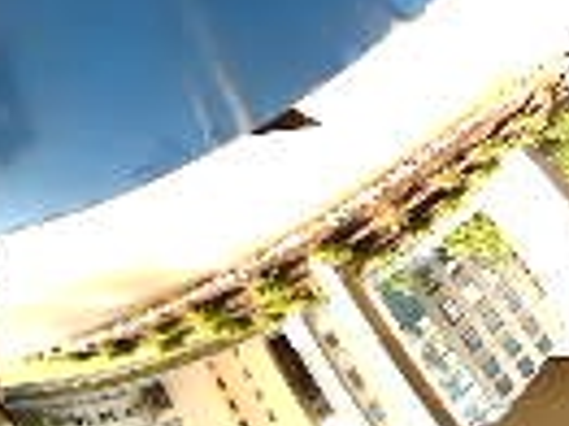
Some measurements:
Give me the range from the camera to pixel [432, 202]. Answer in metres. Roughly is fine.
6.04
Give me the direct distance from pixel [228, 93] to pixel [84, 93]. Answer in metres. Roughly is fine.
0.08
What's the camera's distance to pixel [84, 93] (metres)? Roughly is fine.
0.13
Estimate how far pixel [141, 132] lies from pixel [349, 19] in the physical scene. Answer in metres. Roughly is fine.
0.14
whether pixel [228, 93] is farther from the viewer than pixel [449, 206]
nope
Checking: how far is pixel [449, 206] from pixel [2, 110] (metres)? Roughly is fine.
6.68
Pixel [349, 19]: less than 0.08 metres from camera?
nope
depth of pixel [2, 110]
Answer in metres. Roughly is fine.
0.11
